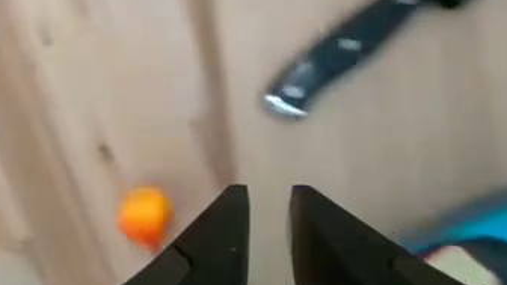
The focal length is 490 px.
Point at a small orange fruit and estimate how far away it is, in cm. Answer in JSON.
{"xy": [148, 207], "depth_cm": 26.6}
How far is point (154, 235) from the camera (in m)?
0.267
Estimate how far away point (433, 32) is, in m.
0.259
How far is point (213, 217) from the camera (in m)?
0.086
